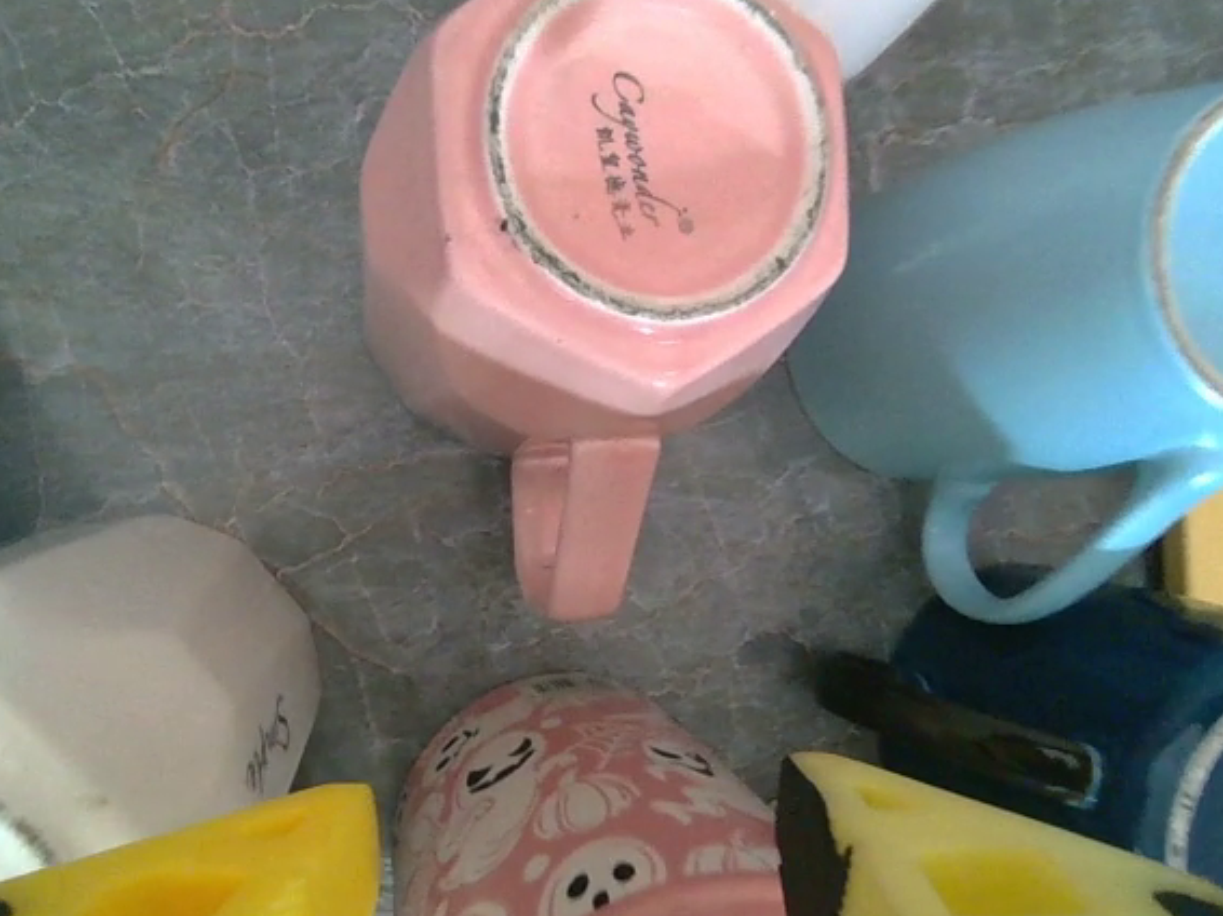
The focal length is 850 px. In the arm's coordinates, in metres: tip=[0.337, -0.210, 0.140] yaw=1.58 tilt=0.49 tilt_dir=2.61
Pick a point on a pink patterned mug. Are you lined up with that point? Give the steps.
Pink patterned mug: pixel (532, 822)
Spot straight below the gripper: (448, 609)
Error right in the picture ≈ 0.006 m
Error up in the picture ≈ -0.025 m
Picture right, in the arm's axes = (cos(yaw), sin(yaw)) = (cos(1.58), sin(1.58)) = (-0.009, 1.000)
Picture up, in the arm's axes = (-sin(yaw), cos(yaw)) = (-1.000, -0.009)
Move = error right × picture right + error up × picture up = 0.006 × (-0.009, 1.000) + (-0.025) × (-1.000, -0.009) = (0.025, 0.006) m
New position = tip + move = (0.337, -0.210) + (0.025, 0.006) = (0.362, -0.204) m
Length of the move = √(0.025² + 0.006²) = 0.026 m
Lined up (within 0.02 m)? 0.026 ≥ 0.02, so no
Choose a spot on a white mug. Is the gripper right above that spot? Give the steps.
White mug: pixel (78, 681)
Spot straight below the gripper: (448, 609)
Error right in the picture ≈ -0.059 m
Error up in the picture ≈ 0.010 m, ignoring height (the point only appears below the landing spot because of the viewpoint)
Picture right, in the arm's axes = (cos(yaw), sin(yaw)) = (cos(1.58), sin(1.58)) = (-0.009, 1.000)
Picture up, in the arm's axes = (-sin(yaw), cos(yaw)) = (-1.000, -0.009)
Move = error right × picture right + error up × picture up = -0.059 × (-0.009, 1.000) + 0.010 × (-1.000, -0.009) = (-0.009, -0.059) m
New position = tip + move = (0.337, -0.210) + (-0.009, -0.059) = (0.328, -0.269) m
Length of the move = √((-0.009)² + (-0.059)²) = 0.060 m
Lined up (within 0.02 m)? 0.060 ≥ 0.02, so no
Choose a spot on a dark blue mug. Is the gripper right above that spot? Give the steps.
Dark blue mug: pixel (1094, 703)
Spot straight below the gripper: (448, 609)
Error right in the picture ≈ 0.132 m
Error up in the picture ≈ -0.017 m
Picture right, in the arm's axes = (cos(yaw), sin(yaw)) = (cos(1.58), sin(1.58)) = (-0.009, 1.000)
Picture up, in the arm's axes = (-sin(yaw), cos(yaw)) = (-1.000, -0.009)
Move = error right × picture right + error up × picture up = 0.132 × (-0.009, 1.000) + (-0.017) × (-1.000, -0.009) = (0.016, 0.132) m
New position = tip + move = (0.337, -0.210) + (0.016, 0.132) = (0.353, -0.078) m
Length of the move = √(0.016² + 0.132²) = 0.133 m
Lined up (within 0.02 m)? 0.133 ≥ 0.02, so no
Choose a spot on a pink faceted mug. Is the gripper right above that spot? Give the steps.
Pink faceted mug: pixel (608, 227)
Spot straight below the gripper: (448, 609)
Error right in the picture ≈ 0.010 m
Error up in the picture ≈ 0.068 m
Picture right, in the arm's axes = (cos(yaw), sin(yaw)) = (cos(1.58), sin(1.58)) = (-0.009, 1.000)
Picture up, in the arm's axes = (-sin(yaw), cos(yaw)) = (-1.000, -0.009)
Move = error right × picture right + error up × picture up = 0.010 × (-0.009, 1.000) + 0.068 × (-1.000, -0.009) = (-0.068, 0.009) m
New position = tip + move = (0.337, -0.210) + (-0.068, 0.009) = (0.269, -0.201) m
Length of the move = √((-0.068)² + 0.009²) = 0.069 m
Lined up (within 0.02 m)? 0.069 ≥ 0.02, so no
